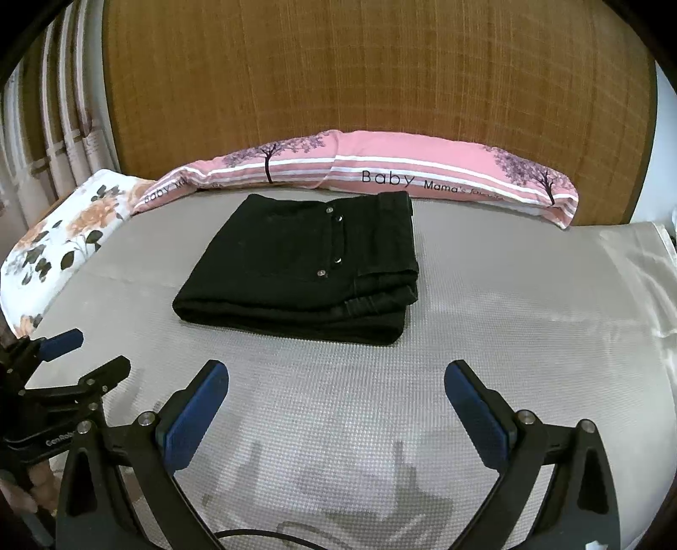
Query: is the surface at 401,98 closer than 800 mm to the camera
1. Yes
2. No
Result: 1. Yes
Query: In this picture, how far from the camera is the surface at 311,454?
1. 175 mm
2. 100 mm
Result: 1. 175 mm
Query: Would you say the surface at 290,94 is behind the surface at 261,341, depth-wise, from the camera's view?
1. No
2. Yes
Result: 2. Yes
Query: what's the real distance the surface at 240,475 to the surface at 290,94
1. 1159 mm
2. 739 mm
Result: 2. 739 mm
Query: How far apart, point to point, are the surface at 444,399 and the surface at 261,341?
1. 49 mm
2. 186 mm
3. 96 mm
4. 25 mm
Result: 2. 186 mm
